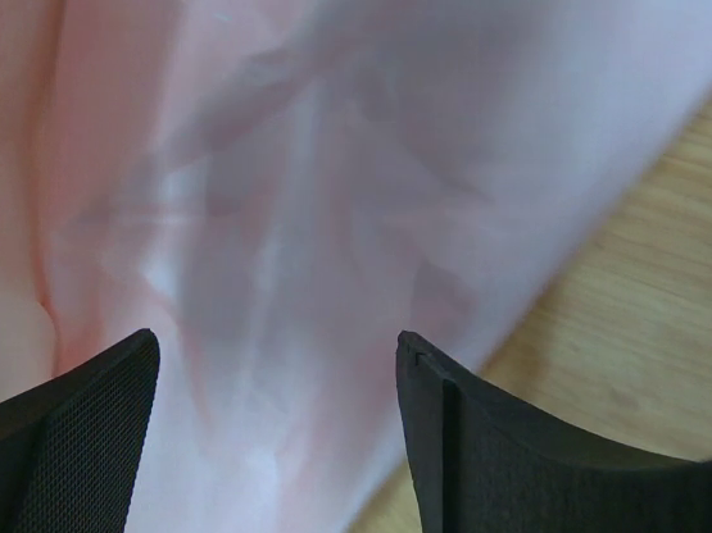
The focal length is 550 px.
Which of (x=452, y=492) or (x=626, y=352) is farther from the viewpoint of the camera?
(x=626, y=352)

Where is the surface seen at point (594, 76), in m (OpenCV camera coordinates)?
(0.072, -0.058, 0.176)

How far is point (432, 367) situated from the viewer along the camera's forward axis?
0.12 meters

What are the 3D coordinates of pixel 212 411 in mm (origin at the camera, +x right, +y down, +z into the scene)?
(-61, 61, 226)

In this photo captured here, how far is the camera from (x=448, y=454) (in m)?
0.10

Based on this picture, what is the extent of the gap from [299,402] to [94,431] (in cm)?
12.5

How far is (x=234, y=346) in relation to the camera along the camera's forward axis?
219 millimetres

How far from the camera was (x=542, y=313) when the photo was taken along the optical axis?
187 mm

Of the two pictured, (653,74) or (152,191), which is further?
(152,191)

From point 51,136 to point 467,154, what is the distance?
183 mm

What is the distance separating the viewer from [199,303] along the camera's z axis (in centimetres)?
22.2

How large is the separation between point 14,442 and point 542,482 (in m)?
0.07

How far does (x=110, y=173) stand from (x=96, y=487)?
164mm

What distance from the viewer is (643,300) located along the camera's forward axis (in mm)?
178

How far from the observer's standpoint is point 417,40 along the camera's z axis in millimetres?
188

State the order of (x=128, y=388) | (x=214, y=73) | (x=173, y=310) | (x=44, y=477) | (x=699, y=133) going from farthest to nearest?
(x=173, y=310)
(x=214, y=73)
(x=699, y=133)
(x=128, y=388)
(x=44, y=477)

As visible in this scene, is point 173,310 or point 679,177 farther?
point 173,310

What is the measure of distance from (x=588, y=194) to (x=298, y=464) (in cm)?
14.5

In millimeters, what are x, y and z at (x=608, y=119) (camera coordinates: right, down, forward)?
(76, -45, 176)

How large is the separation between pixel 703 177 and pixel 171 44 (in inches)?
7.40

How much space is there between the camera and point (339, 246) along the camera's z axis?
8.02 inches

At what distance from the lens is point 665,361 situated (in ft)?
0.58

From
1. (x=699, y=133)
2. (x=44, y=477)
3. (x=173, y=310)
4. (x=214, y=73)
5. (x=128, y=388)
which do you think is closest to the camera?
(x=44, y=477)
